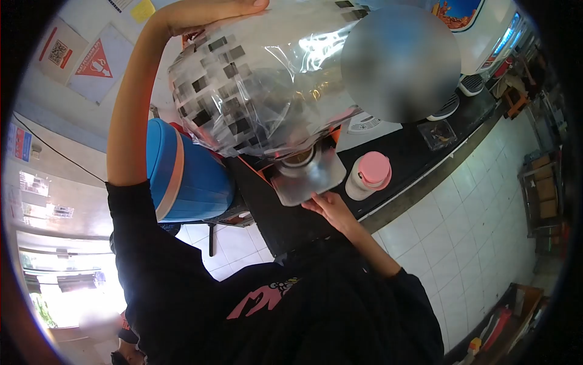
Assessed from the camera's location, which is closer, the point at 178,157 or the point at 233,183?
the point at 178,157

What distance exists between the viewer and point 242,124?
0.450ft

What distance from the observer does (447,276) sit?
108.3 cm

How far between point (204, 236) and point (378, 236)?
1.487 metres

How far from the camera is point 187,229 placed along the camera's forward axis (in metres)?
1.549

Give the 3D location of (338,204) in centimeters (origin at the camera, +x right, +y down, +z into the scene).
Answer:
(10.5, 5.4, 40.6)

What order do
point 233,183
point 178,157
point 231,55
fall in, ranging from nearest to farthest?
point 231,55 < point 178,157 < point 233,183

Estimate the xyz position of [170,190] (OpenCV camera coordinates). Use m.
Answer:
(-0.331, 0.028, 0.435)

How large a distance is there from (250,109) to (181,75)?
0.070 metres

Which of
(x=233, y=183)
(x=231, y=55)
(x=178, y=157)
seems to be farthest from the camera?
(x=233, y=183)

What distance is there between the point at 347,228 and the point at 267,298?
0.242 m

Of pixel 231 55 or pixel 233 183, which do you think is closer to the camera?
pixel 231 55

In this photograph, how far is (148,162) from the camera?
0.378 metres

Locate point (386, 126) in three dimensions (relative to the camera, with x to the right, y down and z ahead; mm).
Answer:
(368, -206, 630)

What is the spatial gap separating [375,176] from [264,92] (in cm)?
33.3

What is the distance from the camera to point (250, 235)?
148.0cm

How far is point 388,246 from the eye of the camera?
1263 mm

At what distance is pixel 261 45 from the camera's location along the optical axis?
0.355 ft

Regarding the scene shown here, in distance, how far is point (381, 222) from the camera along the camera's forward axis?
1.301m

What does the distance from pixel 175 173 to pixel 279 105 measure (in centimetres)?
43.8

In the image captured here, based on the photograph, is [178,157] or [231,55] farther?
[178,157]

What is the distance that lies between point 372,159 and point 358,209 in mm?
258

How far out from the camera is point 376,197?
60.6 centimetres
